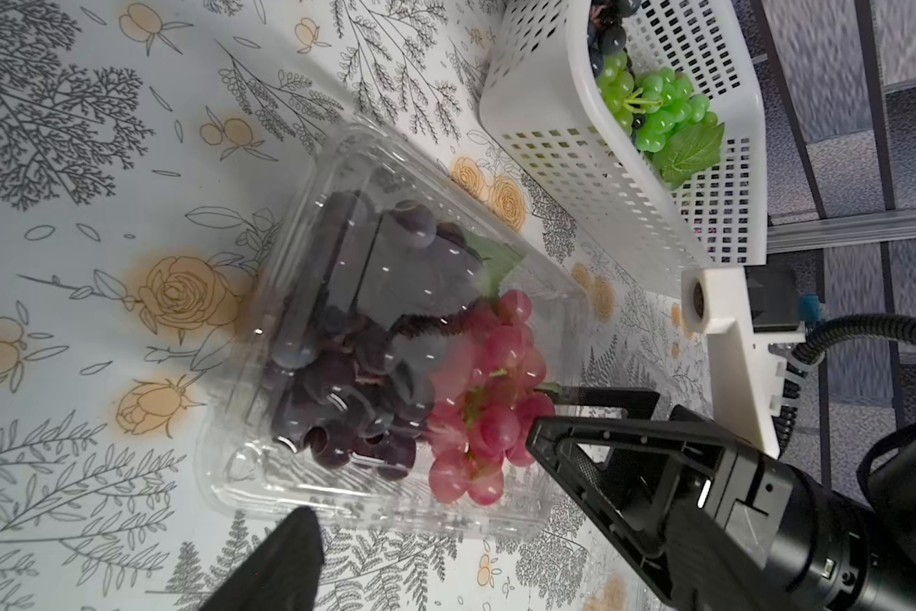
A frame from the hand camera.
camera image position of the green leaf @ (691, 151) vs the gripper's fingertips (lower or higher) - Higher
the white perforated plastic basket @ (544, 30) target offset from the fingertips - Right by 3.1 centimeters; up by 7.7 centimeters; forward by 22.2 centimeters
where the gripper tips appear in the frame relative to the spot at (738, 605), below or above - Above
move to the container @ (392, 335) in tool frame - Left by 3.9 centimeters; down by 2.4 centimeters; forward by 9.4 centimeters
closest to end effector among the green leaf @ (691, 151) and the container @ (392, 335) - The container
